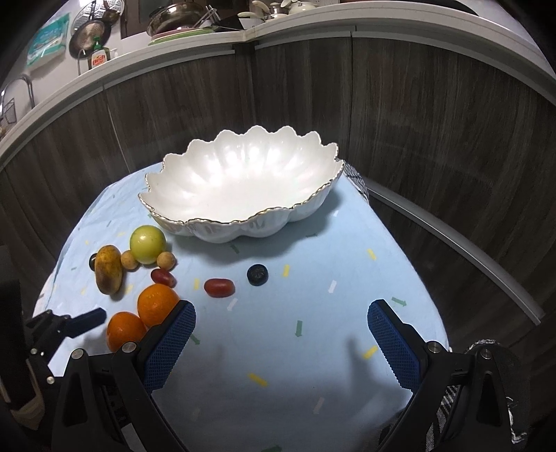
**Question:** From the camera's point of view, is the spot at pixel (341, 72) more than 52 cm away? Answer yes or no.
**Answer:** no

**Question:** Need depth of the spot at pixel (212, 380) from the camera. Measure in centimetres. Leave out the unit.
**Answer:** 14.0

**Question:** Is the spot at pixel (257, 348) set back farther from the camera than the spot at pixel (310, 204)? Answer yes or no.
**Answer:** no

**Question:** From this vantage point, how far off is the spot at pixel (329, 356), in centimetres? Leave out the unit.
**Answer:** 15.1

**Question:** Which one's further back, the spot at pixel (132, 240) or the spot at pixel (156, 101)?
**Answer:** spot at pixel (156, 101)

